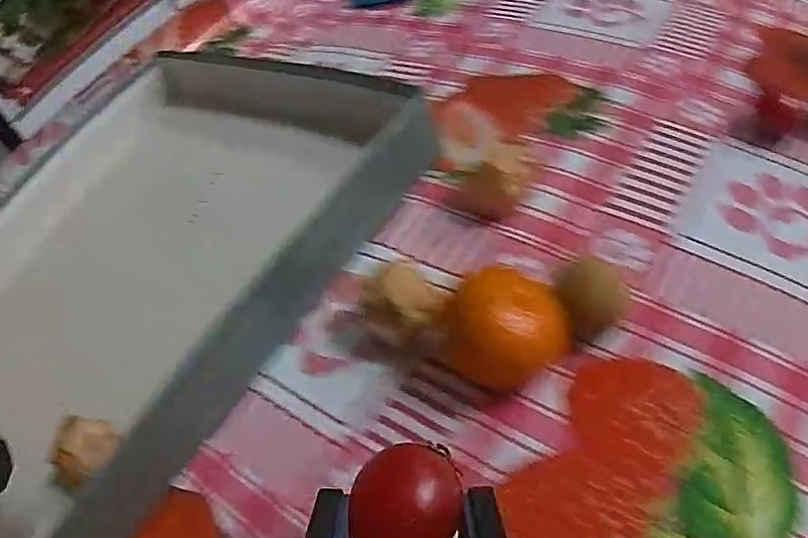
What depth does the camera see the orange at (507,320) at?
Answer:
17 centimetres.
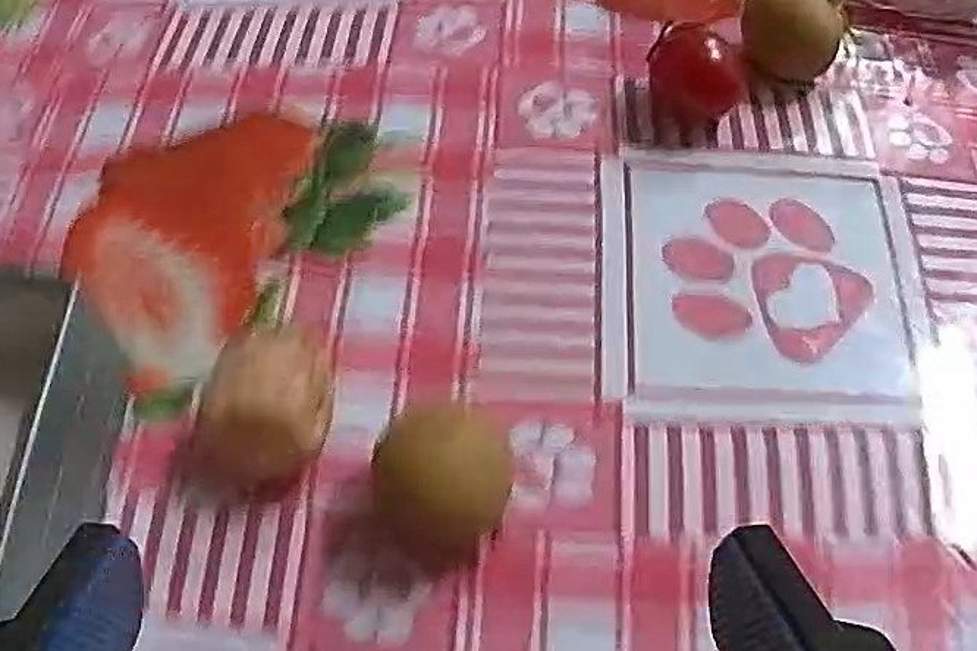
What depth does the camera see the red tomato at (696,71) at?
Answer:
20 centimetres.
